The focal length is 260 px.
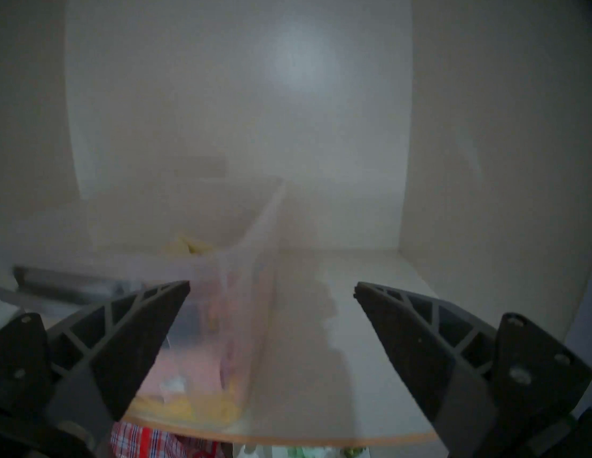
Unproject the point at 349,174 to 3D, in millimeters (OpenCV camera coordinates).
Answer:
(136, -135, 650)

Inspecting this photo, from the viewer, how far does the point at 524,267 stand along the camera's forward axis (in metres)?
0.328

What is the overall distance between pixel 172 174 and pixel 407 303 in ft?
2.202

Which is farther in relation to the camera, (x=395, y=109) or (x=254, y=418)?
(x=395, y=109)

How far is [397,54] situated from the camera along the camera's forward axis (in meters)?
0.548

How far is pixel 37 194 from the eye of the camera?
520mm

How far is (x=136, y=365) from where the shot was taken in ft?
0.243

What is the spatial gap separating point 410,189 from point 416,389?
64.5 cm

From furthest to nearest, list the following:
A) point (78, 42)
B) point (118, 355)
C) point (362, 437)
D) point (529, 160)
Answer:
point (78, 42)
point (529, 160)
point (362, 437)
point (118, 355)

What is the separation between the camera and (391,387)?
322 mm

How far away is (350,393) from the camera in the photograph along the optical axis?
12.49 inches

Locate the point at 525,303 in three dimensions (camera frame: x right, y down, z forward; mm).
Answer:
(319, 107, 322)

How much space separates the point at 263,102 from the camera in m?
0.581

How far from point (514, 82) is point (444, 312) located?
41.1 centimetres

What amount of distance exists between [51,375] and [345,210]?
2.189 feet

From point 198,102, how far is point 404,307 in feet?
2.127

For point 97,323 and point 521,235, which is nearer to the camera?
point 97,323

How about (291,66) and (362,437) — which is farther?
(291,66)

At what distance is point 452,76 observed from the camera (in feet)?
1.440

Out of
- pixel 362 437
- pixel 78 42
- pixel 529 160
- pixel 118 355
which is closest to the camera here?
pixel 118 355

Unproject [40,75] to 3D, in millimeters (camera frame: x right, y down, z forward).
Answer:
(-642, -384, 465)

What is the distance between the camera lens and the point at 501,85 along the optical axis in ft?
1.077

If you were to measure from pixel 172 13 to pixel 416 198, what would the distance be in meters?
0.736
